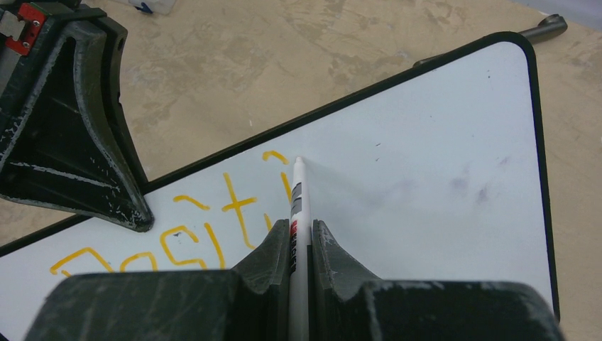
Say the depth of point (209, 135). Measure in inches. Format: JSON
=> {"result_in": 16.7}
If I'm looking through this camera, how far away is point (301, 38)? Measure in inches. Format: JSON
=> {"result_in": 17.5}
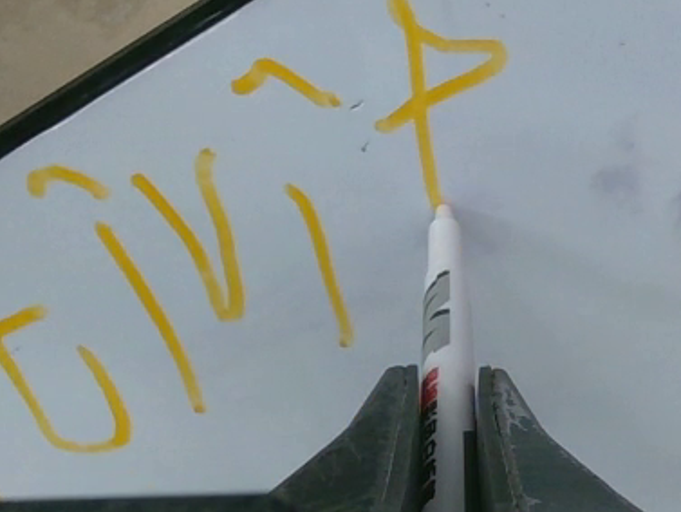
Say the depth of point (461, 386). Measure in inches. Format: JSON
=> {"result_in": 4.9}
If I'm looking through this camera, how far away is point (22, 71)? Measure in inches. Format: JSON
=> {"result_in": 17.3}
